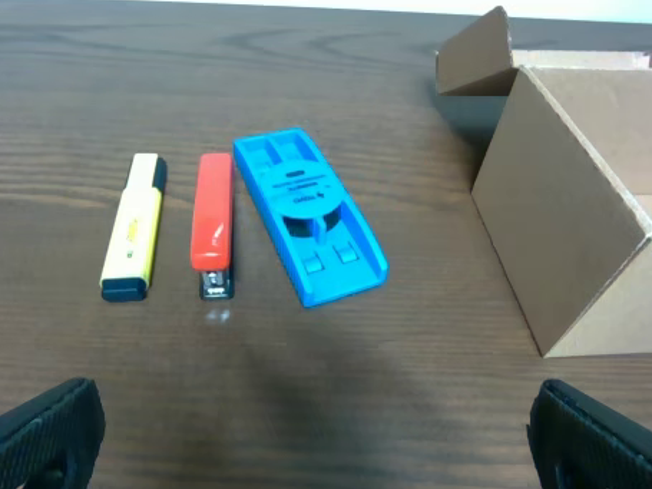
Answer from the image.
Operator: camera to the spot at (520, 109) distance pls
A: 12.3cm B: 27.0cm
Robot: B
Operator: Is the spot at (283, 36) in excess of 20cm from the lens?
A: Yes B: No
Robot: A
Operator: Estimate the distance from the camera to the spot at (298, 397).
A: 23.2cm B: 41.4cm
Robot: A
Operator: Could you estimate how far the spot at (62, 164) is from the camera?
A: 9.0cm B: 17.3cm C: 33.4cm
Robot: C
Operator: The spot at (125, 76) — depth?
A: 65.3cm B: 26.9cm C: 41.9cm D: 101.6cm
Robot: C
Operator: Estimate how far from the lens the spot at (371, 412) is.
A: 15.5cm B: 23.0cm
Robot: B
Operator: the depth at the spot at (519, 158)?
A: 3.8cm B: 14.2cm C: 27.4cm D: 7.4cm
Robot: C
